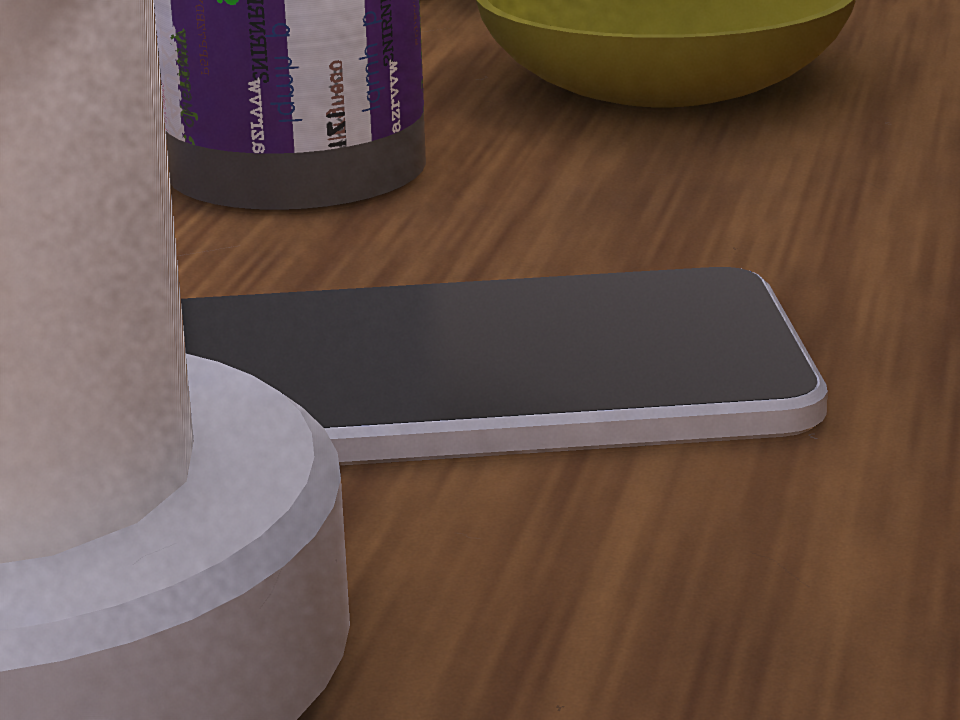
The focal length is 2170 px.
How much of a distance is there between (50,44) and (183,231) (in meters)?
0.25

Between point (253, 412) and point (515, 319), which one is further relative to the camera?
point (515, 319)

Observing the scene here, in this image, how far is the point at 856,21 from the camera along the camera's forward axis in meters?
0.71

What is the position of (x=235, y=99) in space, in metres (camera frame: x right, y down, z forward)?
(-0.061, -0.065, 0.544)

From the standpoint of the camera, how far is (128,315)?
31.7cm

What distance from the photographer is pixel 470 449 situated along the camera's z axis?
421 mm

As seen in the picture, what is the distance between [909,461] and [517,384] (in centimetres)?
7.8

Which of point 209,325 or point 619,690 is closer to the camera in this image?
point 619,690

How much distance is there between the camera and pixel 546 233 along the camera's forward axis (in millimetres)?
537

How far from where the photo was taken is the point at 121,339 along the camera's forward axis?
0.32m

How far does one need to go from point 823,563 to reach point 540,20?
1.068 feet

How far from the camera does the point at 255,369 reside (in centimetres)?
44.5

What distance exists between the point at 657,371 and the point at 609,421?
22 millimetres

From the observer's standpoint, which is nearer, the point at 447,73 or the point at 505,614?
the point at 505,614

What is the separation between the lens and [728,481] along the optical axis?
41.1 cm

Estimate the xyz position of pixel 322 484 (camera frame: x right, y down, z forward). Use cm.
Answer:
(-2.5, 2.0, 34.2)

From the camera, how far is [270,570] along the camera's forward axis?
32.0 cm
